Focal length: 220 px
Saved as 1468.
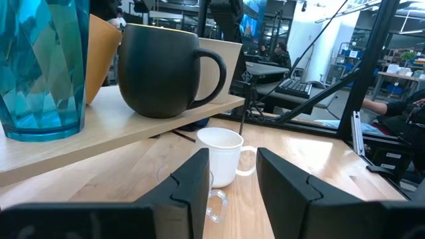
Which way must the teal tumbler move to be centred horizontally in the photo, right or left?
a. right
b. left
a
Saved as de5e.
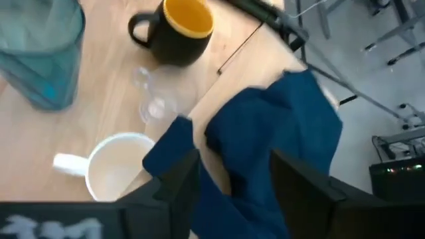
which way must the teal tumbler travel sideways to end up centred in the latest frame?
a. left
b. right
b
